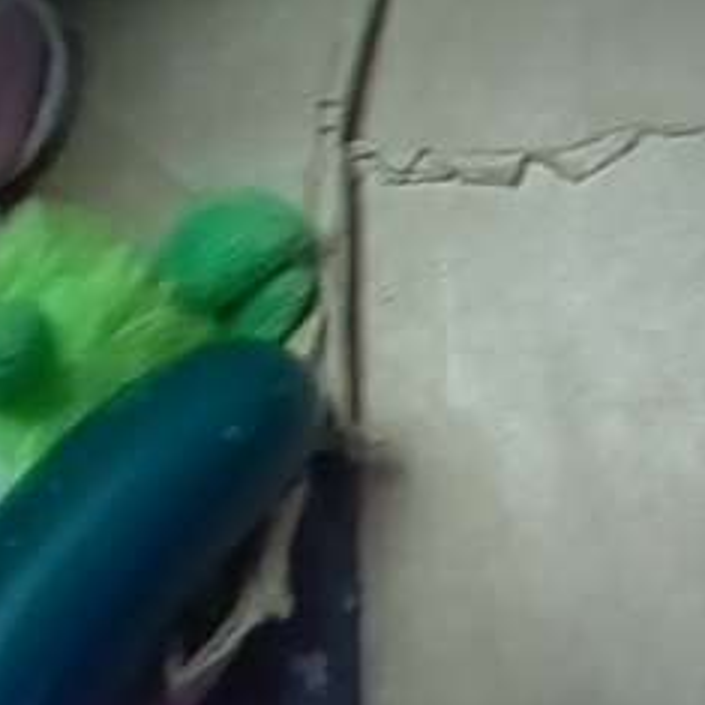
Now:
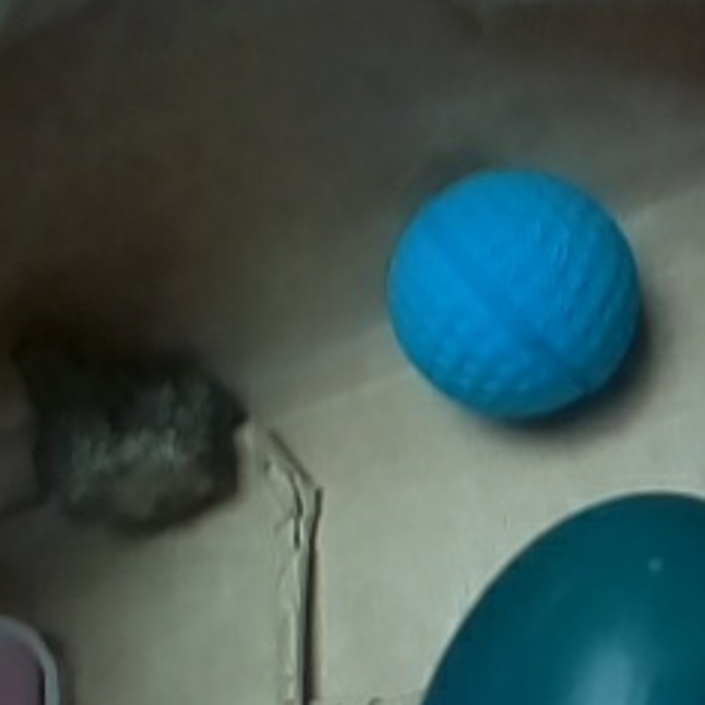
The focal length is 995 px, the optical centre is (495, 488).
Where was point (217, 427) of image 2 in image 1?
out of view
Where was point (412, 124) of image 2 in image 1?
out of view
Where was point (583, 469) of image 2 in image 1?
out of view
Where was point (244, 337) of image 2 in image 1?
out of view
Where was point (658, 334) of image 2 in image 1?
out of view
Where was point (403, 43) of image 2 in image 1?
out of view
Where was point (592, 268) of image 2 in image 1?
out of view
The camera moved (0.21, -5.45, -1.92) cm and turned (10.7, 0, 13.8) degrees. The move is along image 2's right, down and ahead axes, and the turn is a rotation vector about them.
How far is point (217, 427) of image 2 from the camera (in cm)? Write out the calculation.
In image 1: out of view, so can't triangulate
Depth by eye ~ 18.4 cm
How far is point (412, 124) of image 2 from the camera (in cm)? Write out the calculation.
In image 1: out of view, so can't triangulate
Depth by eye ~ 17.3 cm
